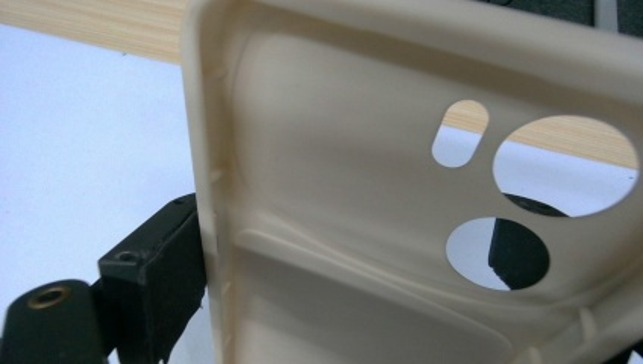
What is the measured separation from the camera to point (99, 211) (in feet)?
0.638

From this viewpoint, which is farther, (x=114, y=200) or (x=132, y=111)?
(x=132, y=111)

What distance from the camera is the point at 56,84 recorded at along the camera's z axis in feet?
0.763

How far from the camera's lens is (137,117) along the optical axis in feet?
0.716

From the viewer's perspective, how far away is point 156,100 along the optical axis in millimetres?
223

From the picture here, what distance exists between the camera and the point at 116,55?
0.240 m

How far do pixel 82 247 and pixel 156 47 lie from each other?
0.148 metres

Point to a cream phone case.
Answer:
(364, 199)

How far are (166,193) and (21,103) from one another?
13.3cm

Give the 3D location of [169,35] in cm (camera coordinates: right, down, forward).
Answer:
(-11.5, -11.1, 24.9)

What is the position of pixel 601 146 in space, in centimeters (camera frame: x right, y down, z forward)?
(17.6, -2.2, 20.5)

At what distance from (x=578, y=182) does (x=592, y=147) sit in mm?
30

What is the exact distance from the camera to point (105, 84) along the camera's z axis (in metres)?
0.231

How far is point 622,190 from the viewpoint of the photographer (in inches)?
7.63

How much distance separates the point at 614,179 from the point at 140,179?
285mm

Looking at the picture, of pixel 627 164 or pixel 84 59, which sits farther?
pixel 84 59

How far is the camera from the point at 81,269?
18.2cm
